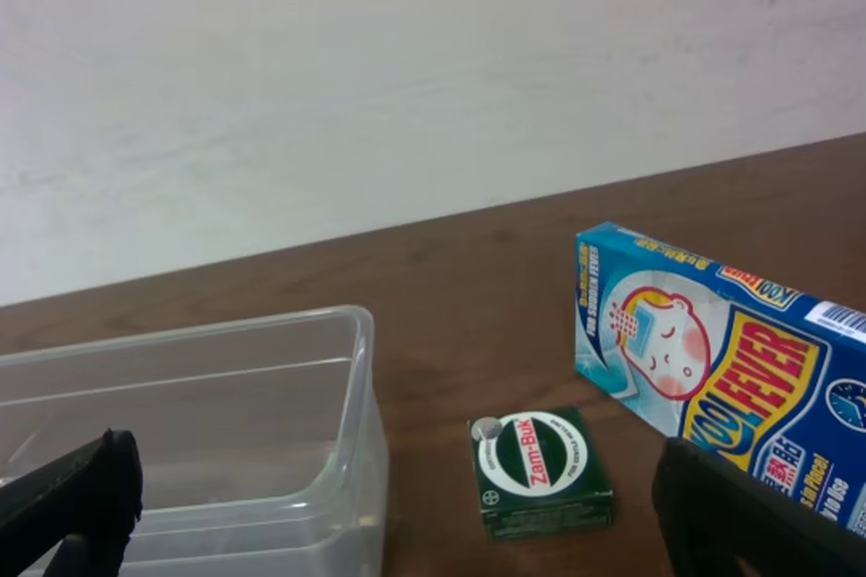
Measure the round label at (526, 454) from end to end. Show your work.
Physical size ~ 5.5 cm
Edge pixels: (478, 454), (587, 454)
Size in the image = 587 - 478 = 109 px
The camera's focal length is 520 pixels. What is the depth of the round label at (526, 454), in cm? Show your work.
Depth = focal length * physical size / size in the image = 520 * 5.5 / 109 = 26.2 cm
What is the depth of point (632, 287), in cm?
28.0
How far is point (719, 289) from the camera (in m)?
0.235
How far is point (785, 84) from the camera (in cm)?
53.5
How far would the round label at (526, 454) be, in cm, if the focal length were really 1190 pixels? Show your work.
Depth = focal length * physical size / size in the image = 1190 * 5.5 / 109 = 60.0 cm
